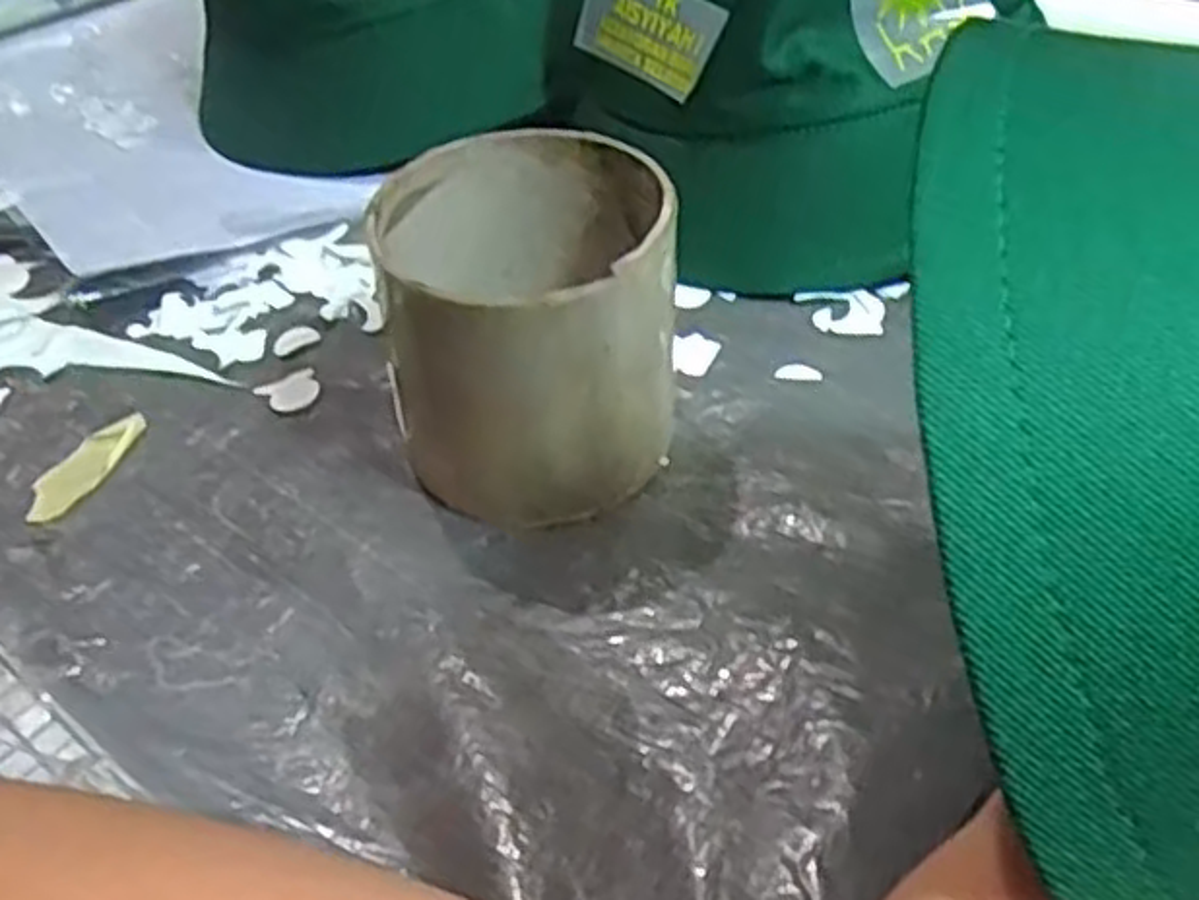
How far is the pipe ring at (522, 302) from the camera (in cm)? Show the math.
Edge pixels: (520, 129), (520, 528)
Physical size ≈ 12.4 cm
Size in the image = 528 - 129 = 399 px
Focal length ≈ 1170 px
Depth = focal length · physical size / size in the image = 1170 · 12.4 / 399 = 36.4 cm
